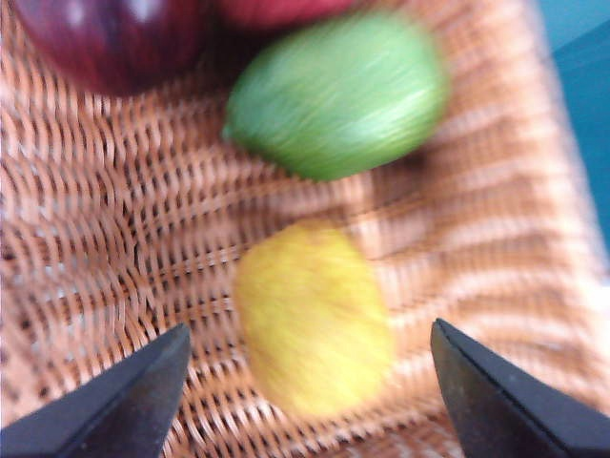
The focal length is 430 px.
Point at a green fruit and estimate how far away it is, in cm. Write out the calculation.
Position in the image: (346, 94)
Edge pixels: (226, 135), (441, 63)
Size in the image = sqrt((441 - 226)^2 + (135 - 63)^2) = 227 px
Actual size ≈ 8.6 cm
Distance from the camera = focal length * actual size / size in the image = 430 * 8.6 / 227 = 16.3 cm
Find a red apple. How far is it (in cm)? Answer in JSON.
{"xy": [117, 47], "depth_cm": 14.5}
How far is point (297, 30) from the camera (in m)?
0.156
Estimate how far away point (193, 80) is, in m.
0.193
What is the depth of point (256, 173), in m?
0.194
